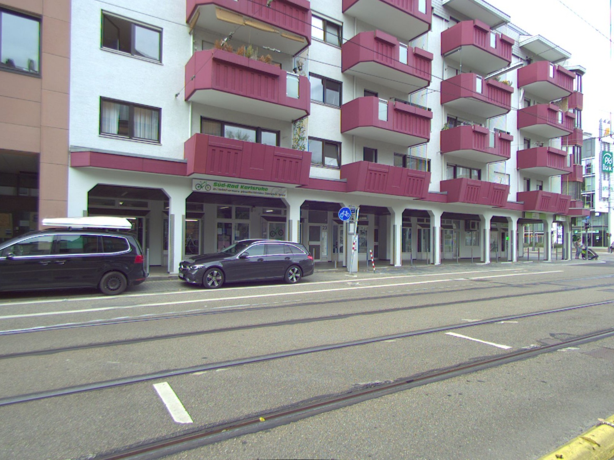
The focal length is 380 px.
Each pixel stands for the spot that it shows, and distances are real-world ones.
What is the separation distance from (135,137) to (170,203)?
243 cm

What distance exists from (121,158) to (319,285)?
24.7ft

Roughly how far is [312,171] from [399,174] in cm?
433

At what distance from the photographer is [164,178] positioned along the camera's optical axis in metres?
13.4

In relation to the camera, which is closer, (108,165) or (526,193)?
(108,165)

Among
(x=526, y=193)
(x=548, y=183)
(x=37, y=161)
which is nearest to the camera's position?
(x=37, y=161)

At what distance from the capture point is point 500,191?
23.1 m

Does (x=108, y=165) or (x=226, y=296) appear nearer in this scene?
(x=226, y=296)

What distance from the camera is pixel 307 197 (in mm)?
17093

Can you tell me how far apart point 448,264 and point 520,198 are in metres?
9.60

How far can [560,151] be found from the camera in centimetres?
2643

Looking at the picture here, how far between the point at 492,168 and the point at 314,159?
41.3 ft

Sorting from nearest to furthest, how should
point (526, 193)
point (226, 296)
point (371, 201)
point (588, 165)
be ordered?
point (226, 296)
point (371, 201)
point (526, 193)
point (588, 165)

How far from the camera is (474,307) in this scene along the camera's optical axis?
7.97m

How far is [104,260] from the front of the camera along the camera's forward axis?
10.1 m

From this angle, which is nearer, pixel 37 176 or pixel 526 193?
pixel 37 176

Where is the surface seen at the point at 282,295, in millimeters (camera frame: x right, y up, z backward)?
(-615, -1584, -9521)

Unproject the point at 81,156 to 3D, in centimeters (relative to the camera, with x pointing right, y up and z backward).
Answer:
(-700, 218, -1162)

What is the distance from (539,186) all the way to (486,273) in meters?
16.8

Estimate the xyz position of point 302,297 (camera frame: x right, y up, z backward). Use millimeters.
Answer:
(-112, -1549, -9004)

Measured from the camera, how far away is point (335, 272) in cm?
1575

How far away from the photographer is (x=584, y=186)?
73157 mm

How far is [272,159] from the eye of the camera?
1434 cm
